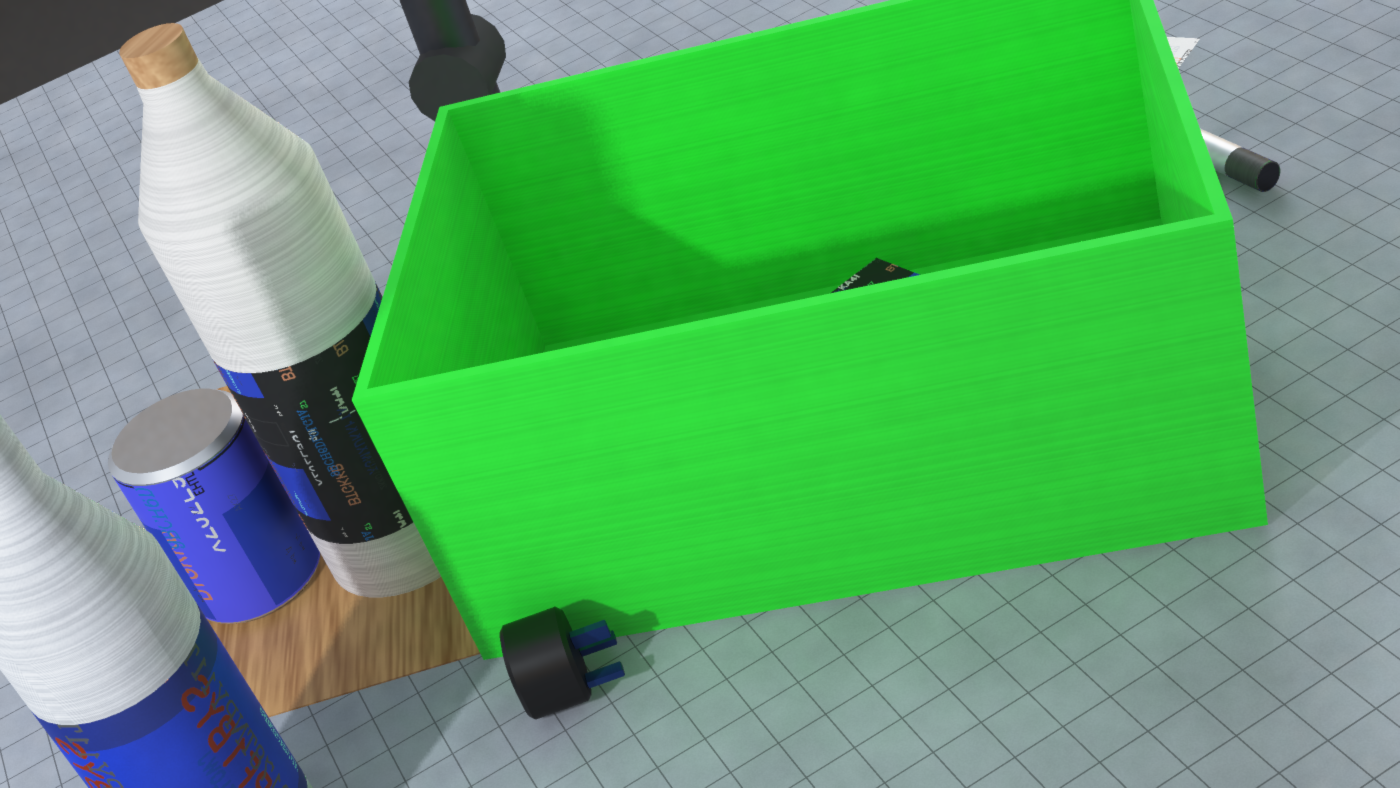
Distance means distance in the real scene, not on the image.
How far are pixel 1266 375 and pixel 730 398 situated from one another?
0.29m

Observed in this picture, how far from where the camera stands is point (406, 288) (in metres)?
0.87

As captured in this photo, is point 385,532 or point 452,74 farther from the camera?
point 452,74

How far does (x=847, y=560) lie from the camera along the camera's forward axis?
83.9 cm

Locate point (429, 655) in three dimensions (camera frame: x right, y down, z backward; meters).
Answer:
(-0.136, 0.132, -0.903)

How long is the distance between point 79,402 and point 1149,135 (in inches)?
27.84

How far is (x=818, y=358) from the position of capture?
766mm

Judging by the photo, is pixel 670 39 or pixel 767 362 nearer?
pixel 767 362

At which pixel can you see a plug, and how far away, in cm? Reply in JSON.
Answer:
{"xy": [554, 661], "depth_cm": 82.2}

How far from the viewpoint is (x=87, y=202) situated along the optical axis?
1.43 m

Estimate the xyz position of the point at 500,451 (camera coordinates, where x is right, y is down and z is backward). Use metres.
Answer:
(-0.089, 0.026, -0.805)

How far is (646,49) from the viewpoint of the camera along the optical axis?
136.9cm

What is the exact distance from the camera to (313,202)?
2.734 feet

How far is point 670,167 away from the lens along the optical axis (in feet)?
3.30

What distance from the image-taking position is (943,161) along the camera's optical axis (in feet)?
3.27

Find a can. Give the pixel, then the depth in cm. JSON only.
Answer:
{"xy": [214, 505], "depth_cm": 91.3}

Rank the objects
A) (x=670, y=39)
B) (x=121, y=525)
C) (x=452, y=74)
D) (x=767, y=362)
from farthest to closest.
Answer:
(x=670, y=39) > (x=452, y=74) > (x=767, y=362) > (x=121, y=525)

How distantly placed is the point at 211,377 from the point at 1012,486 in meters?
0.59

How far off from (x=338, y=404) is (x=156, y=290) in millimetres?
470
